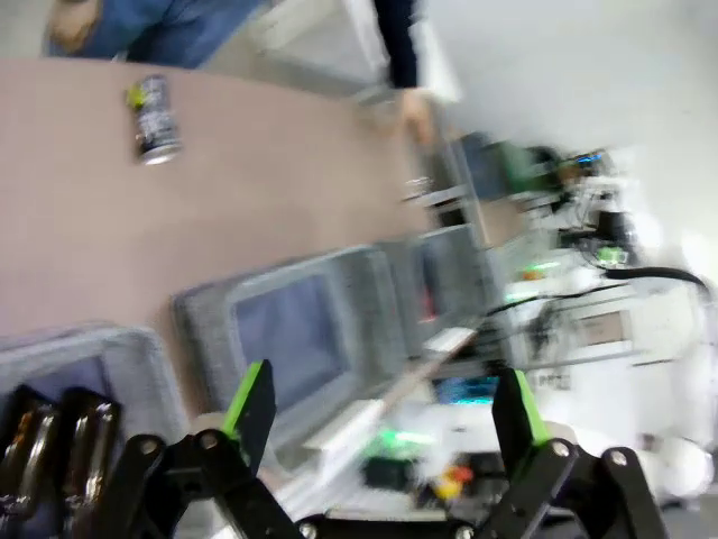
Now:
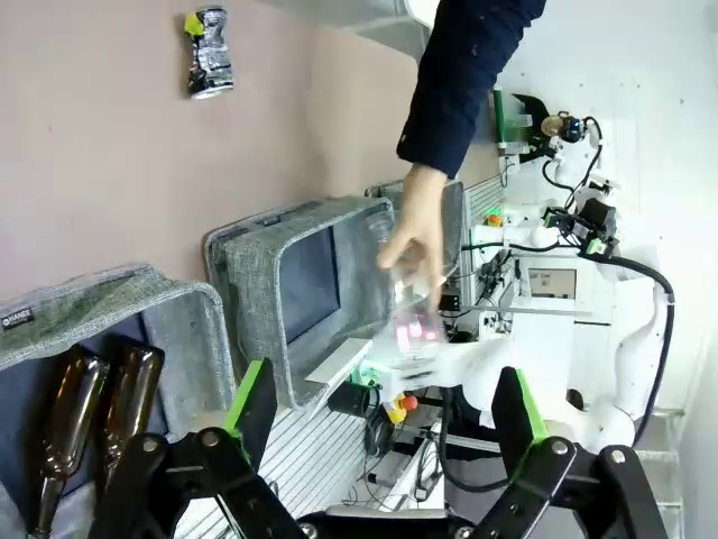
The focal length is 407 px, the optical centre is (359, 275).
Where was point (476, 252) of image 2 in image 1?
[515, 309]
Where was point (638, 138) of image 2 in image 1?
[656, 158]
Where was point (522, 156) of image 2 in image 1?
[545, 209]
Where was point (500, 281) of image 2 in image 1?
[553, 337]
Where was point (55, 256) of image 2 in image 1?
[15, 311]
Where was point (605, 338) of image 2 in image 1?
[669, 375]
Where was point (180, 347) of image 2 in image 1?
[141, 406]
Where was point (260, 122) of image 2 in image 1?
[224, 185]
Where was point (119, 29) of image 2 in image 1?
[72, 108]
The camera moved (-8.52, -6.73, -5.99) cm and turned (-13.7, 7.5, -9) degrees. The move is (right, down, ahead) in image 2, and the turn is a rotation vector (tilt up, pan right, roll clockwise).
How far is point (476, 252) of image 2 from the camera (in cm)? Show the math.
Match in image 1: (515, 309)
Lens distortion: too large to triangulate
Estimated depth ~ 198.0 cm
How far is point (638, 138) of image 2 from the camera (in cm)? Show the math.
Match in image 1: (656, 158)
Lens distortion: too large to triangulate
Estimated depth ~ 253.8 cm
